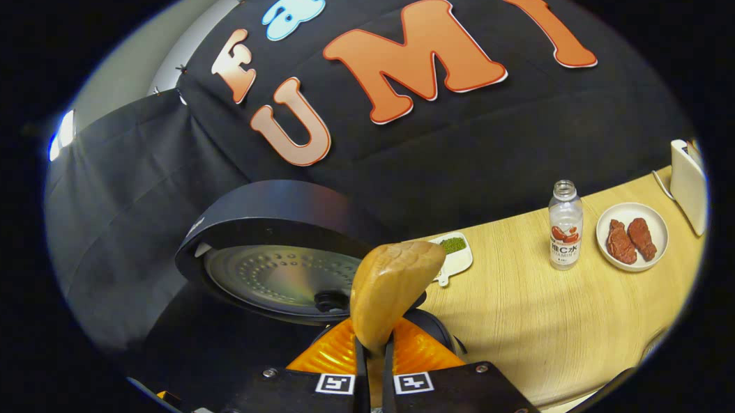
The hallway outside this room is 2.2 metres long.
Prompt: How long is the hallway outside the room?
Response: 2.2 metres

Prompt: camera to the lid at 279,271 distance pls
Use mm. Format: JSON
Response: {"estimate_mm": 188}

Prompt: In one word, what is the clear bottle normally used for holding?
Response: Drinks

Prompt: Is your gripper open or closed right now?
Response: Closed on an object

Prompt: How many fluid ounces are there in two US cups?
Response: Two US cups hold 16 US fluid ounces.

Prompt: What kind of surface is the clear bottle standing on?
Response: A light wooden tabletop

